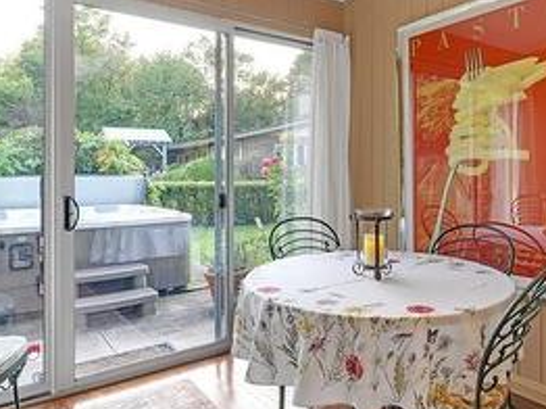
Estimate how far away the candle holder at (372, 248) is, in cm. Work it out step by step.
Opposite edges: (379, 208), (375, 279)
Real size: about 30.8 cm
Apparent size = sqrt((379 - 375)^2 + (279 - 208)^2) = 71 px
Focal length: about 480 px
Distance from the camera = focal length * real size / apparent size = 480 * 30.8 / 71 = 208.2 cm
